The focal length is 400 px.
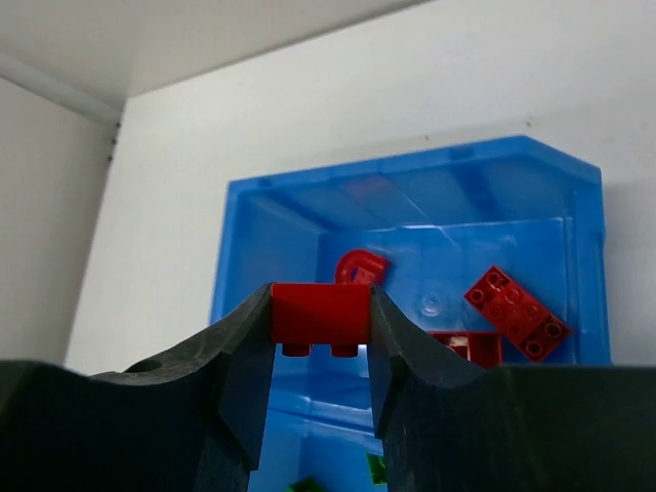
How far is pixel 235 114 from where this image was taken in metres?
0.49

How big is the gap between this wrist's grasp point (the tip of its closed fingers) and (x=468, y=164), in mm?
119

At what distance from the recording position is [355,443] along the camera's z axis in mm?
208

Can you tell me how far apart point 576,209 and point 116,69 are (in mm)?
602

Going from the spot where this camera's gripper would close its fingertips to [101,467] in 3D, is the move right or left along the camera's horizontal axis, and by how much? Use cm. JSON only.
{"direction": "left", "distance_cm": 2.2}

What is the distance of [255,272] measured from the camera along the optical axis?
0.987 feet

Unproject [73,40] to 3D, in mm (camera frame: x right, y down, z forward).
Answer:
(-338, -260, 510)

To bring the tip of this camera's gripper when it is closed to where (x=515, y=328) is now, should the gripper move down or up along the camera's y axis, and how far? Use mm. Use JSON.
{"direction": "down", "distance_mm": 37}

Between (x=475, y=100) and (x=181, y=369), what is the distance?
0.34 meters

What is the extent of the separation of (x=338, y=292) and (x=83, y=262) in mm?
633

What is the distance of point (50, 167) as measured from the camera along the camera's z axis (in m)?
0.59

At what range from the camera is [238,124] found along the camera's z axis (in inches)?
18.99

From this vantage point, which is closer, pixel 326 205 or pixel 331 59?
pixel 326 205

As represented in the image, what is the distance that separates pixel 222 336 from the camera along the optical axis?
0.309ft

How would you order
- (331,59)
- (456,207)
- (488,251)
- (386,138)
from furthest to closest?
(331,59) → (386,138) → (488,251) → (456,207)

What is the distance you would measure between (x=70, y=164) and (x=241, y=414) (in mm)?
669

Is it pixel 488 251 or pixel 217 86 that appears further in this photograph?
pixel 217 86

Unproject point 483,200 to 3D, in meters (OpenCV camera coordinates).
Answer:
(0.096, -0.028, 0.263)

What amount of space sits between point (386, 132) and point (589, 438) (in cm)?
36.5

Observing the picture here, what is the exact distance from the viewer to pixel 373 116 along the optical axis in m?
0.39

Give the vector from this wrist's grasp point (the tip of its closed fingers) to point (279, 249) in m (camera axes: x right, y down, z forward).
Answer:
(-0.040, -0.014, 0.173)

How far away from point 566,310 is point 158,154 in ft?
1.70

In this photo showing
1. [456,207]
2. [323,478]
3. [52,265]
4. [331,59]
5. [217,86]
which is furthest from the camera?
[52,265]

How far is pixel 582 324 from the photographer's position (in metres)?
0.22

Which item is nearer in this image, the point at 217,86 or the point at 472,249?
the point at 472,249

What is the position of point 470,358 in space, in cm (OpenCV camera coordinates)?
(8.5, 7.3, 25.4)

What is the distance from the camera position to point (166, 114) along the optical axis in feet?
1.85
